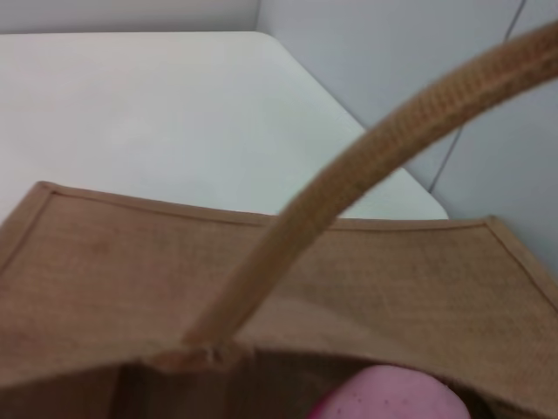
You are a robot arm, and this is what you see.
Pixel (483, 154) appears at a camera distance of 46.2 centimeters.
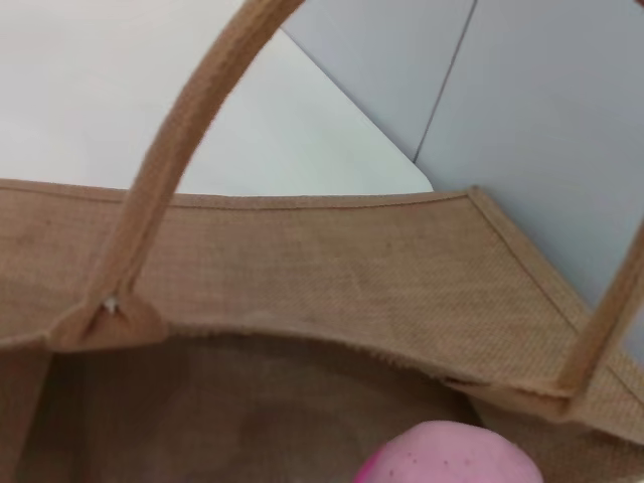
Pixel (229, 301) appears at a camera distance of 37.1 centimeters.
